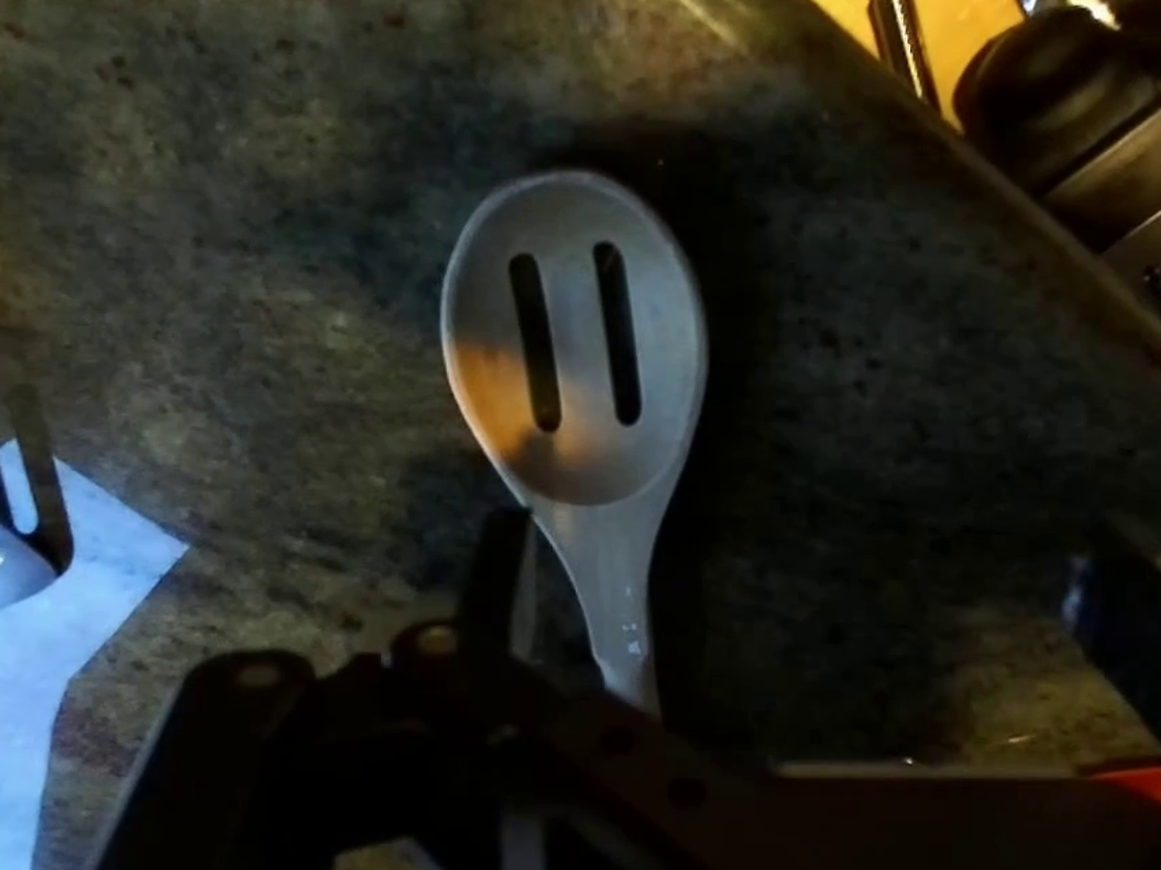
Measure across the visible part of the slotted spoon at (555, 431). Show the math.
True size ≈ 4.9 cm
Opposite edges: (466, 419), (687, 451)
Apparent size = √((687 − 466)² + (451 − 419)²) = 223 px
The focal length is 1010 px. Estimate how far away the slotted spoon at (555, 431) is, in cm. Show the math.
Distance = focal length × true size / apparent size = 1010 × 4.9 / 223 = 22.2 cm
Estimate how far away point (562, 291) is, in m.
0.217
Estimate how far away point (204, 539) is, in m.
0.252
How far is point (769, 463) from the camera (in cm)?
23.4
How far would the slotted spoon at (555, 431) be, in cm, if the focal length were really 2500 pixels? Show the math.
Distance = focal length × true size / apparent size = 2500 × 4.9 / 223 = 54.9 cm
